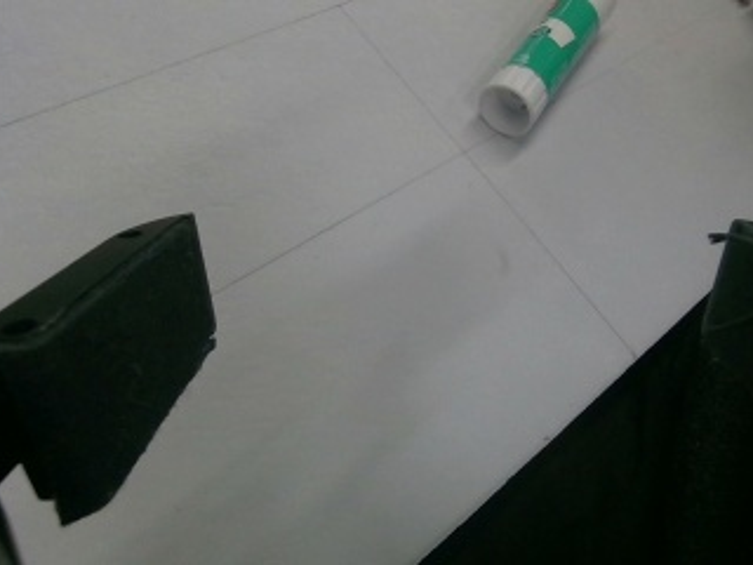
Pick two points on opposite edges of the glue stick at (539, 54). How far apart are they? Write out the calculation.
True size ≈ 2.2 cm
Edges: (524, 43), (566, 74)
Apparent size = √((566 - 524)² + (74 - 43)²) = 52 px
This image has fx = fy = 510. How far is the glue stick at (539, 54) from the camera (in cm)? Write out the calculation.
Distance from the camera = focal length · true size / apparent size = 510 · 2.2 / 52 = 21.6 cm
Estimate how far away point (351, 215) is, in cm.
19.1
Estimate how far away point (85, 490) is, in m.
0.064
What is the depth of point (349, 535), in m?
0.151
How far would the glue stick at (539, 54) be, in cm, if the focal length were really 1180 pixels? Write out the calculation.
Distance from the camera = focal length · true size / apparent size = 1180 · 2.2 / 52 = 49.9 cm
